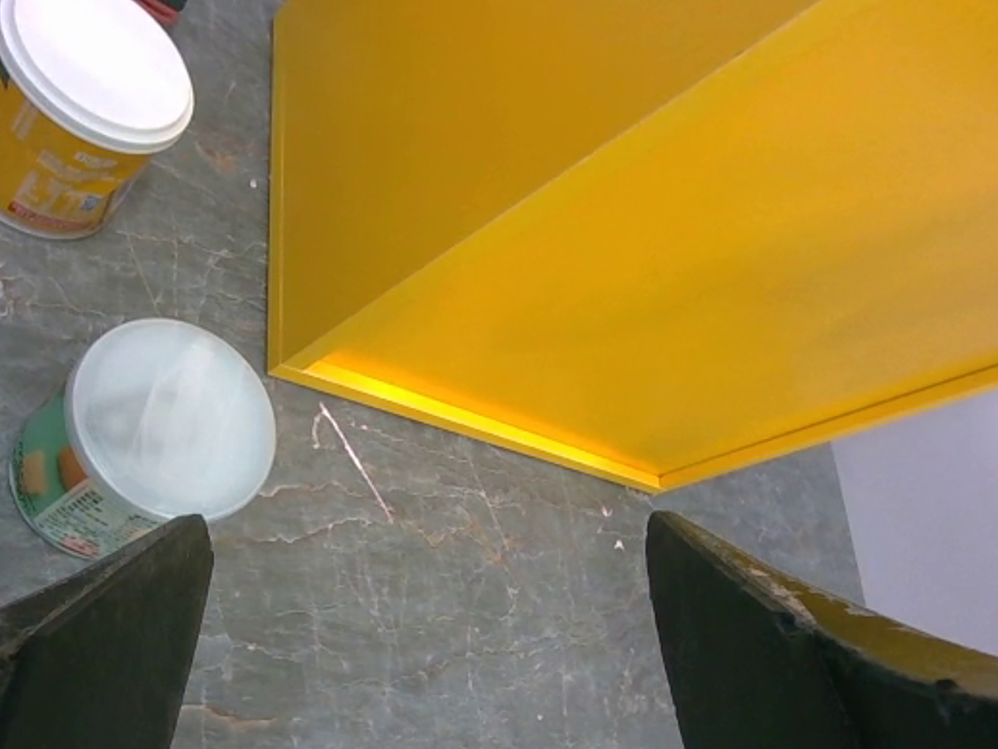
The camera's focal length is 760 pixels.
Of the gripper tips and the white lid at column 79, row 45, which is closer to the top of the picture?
The white lid at column 79, row 45 is nearer the top of the picture than the gripper tips.

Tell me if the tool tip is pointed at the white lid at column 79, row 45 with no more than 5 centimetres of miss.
No.

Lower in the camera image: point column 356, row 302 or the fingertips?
The fingertips are lower in the camera image.

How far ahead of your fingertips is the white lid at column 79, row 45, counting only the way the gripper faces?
179 millimetres in the pointing direction.

